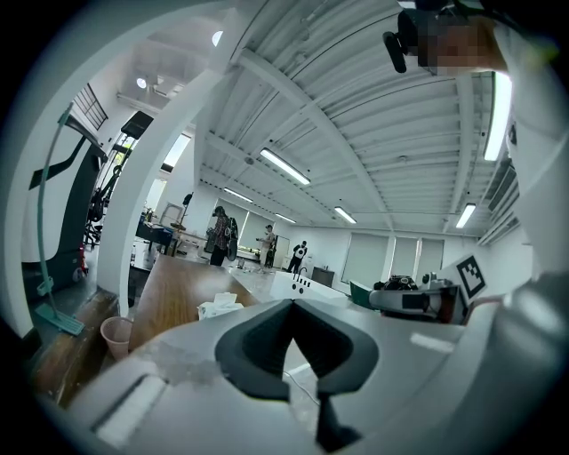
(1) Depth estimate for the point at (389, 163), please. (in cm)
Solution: Maybe 184.4 cm.
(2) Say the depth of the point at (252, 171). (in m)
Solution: Roughly 3.478 m.
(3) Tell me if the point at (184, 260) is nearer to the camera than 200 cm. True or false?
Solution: True.
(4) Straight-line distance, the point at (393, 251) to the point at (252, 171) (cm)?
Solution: About 508.0 cm, straight-line.
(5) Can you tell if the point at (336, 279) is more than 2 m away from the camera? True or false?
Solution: True.
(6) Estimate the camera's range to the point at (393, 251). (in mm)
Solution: It's about 3803 mm away.
